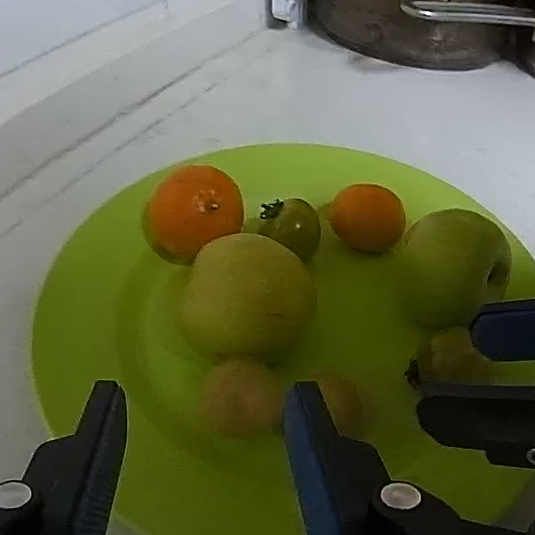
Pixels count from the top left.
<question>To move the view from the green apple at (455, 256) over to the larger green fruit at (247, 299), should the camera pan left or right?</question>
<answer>left</answer>
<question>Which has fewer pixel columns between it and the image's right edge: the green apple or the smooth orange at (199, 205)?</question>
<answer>the green apple</answer>
